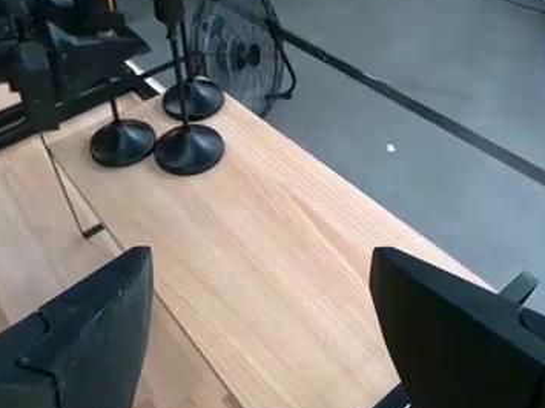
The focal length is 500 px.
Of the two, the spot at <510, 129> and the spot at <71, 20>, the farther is the spot at <510, 129>.
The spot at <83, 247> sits 59 cm from the camera.
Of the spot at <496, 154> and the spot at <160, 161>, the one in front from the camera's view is the spot at <160, 161>.
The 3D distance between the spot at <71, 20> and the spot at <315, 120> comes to 175 cm.
